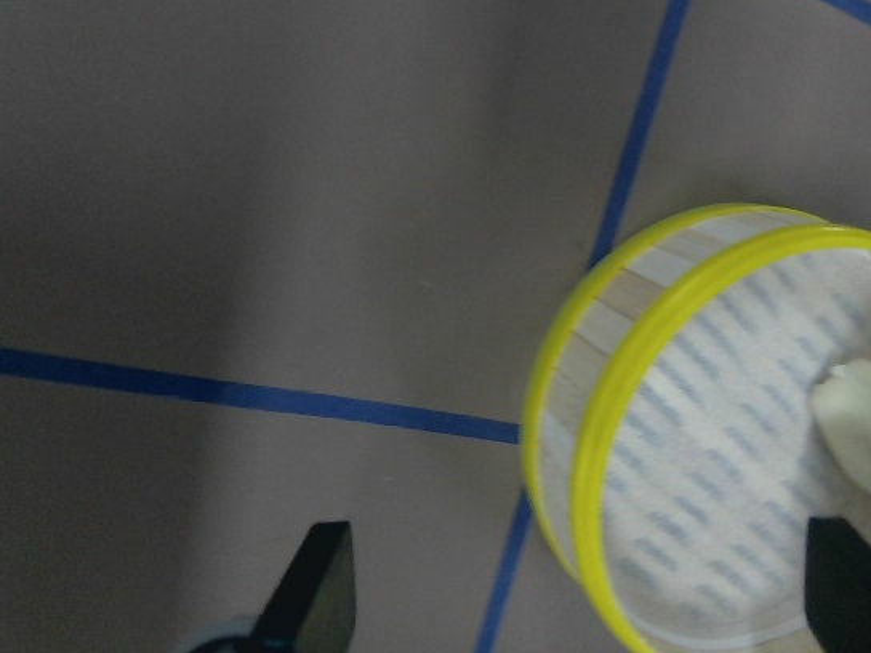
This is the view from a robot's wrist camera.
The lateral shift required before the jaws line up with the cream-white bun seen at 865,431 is 13.8 cm to the right.
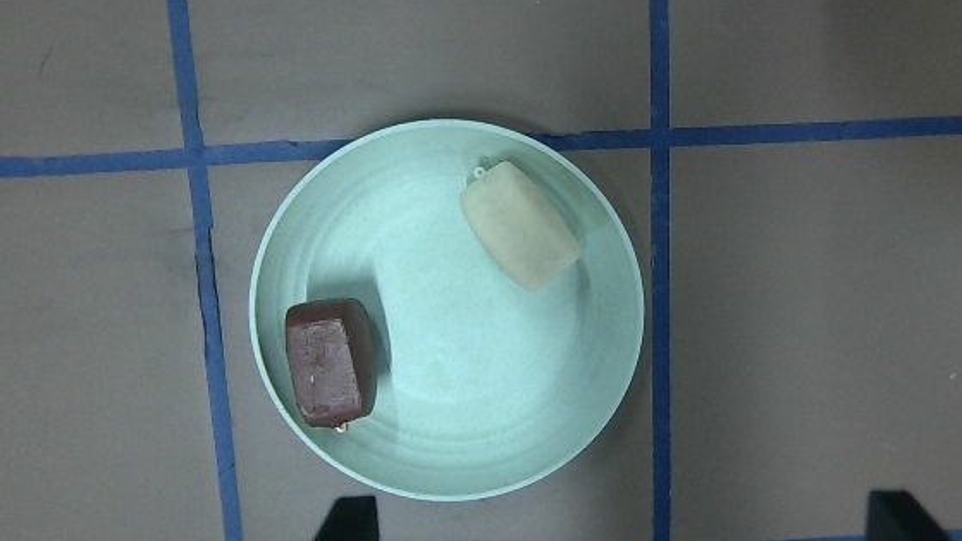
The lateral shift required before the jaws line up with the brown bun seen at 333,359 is 12.2 cm to the left.
